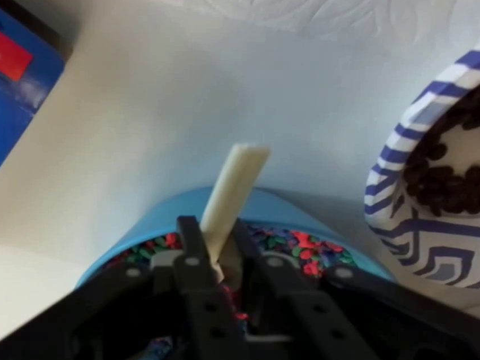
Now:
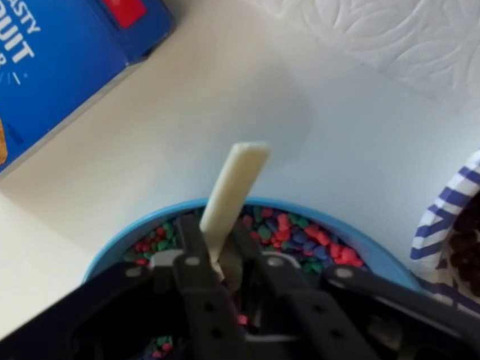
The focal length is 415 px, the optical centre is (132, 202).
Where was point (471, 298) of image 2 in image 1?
[433, 219]
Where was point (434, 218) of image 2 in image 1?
[379, 177]
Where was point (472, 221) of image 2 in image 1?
[422, 153]
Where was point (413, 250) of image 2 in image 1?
[366, 207]
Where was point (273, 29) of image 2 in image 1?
[176, 17]
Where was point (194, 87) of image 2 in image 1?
[115, 95]
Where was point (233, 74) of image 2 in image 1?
[150, 73]
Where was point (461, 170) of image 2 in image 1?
[397, 128]
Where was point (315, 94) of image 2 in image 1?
[239, 72]
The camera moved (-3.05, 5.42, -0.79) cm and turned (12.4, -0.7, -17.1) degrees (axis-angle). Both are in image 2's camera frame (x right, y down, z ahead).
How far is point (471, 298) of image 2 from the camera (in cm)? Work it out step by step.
Same point in image 1: (433, 219)
Lens distortion: small
Corrected for the turn = (433, 219) rotated by (-12.4, 0.7, 17.1) degrees = (425, 407)
Parallax in y = 407 − 298 = 109 px
Pixels from centre = 407 − 202 = 205 px
Depth = (focal length × move down − pixels from centre × move ahead) / parallax = (415 × 5.42 − 205 × (-0.79)) / 109 = (2249.3 − (-161.95)) / 109 = 2411.25 / 109 = 22.1 cm
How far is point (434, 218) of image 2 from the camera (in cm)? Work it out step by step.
Same point in image 1: (379, 177)
Lens distortion: small
Corrected for the turn = (379, 177) rotated by (-12.4, 0.7, 17.1) degrees = (376, 344)
Parallax in y = 344 − 218 = 126 px
Pixels from centre = 344 − 202 = 142 px
Depth = (focal length × move down − pixels from centre × move ahead) / parallax = (415 × 5.42 − 142 × (-0.79)) / 126 = (2249.3 − (-112.18)) / 126 = 2361.48 / 126 = 18.7 cm
